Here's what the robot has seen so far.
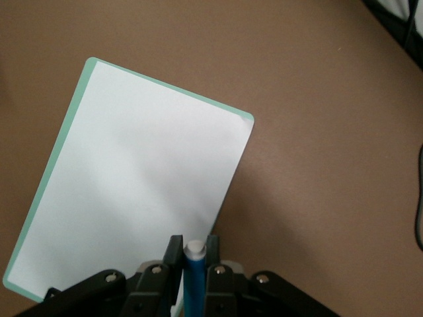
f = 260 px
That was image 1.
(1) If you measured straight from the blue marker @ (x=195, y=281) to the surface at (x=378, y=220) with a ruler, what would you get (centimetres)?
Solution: approx. 23.4 centimetres
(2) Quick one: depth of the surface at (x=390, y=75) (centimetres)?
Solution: approx. 28.3 centimetres
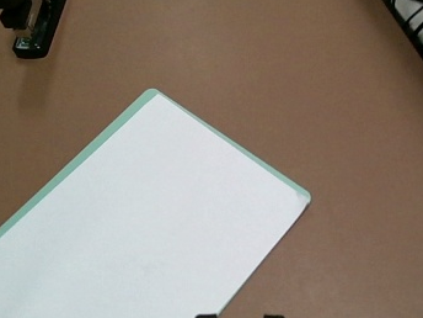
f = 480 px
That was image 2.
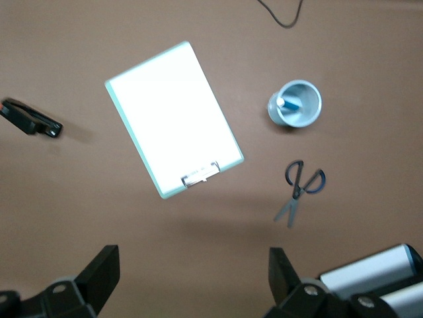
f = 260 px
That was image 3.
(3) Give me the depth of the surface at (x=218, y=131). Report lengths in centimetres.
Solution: approx. 60.8 centimetres
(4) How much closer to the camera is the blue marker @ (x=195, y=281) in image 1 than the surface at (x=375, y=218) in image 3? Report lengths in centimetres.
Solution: 47.2 centimetres
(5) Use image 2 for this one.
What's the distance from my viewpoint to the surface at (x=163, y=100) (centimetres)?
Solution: approx. 52.8 centimetres
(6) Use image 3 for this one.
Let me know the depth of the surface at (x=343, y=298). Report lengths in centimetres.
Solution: approx. 60.1 centimetres
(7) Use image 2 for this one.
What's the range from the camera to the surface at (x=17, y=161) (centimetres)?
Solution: approx. 52.1 centimetres
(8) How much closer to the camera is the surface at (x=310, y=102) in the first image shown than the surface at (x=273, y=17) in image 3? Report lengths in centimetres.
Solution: 29.7 centimetres
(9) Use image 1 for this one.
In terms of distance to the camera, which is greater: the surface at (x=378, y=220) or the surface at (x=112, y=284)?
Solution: the surface at (x=378, y=220)
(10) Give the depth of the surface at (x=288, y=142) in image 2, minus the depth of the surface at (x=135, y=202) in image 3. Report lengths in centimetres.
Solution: -15.1 centimetres
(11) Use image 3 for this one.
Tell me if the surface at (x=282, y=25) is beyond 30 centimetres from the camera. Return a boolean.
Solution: true
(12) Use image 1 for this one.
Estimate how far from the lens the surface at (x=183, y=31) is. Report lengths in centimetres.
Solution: approx. 30.7 centimetres
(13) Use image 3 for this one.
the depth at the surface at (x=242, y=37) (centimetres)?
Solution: approx. 59.2 centimetres
